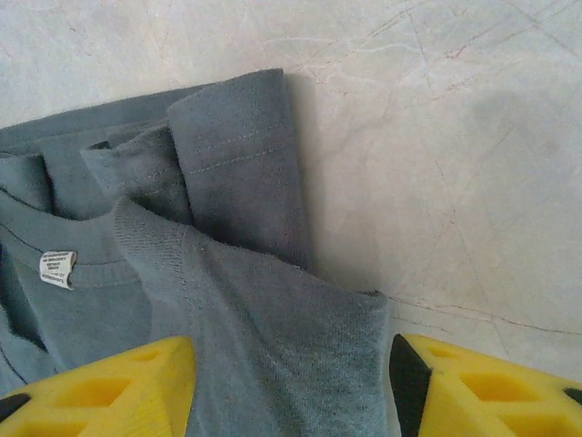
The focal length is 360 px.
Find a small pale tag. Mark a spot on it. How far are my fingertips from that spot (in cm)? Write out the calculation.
Where the fingertips would meet: pixel (292, 354), depth ~ 9.3 cm
Small pale tag: pixel (56, 269), depth ~ 18.0 cm
Ahead = object depth - fingertip depth = 18.0 - 9.3 = 8.7 cm
Right of the fingertips ~ -11.9 cm
Down from the fingertips ~ -1.0 cm
Total distance = sqrt(ahead**2 + right**2 + down**2) = sqrt(8.7**2 + (-11.9)**2 + (-1.0)**2) = 14.8 cm
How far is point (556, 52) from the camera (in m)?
0.08
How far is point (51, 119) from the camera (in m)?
0.18
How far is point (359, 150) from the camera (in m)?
0.11
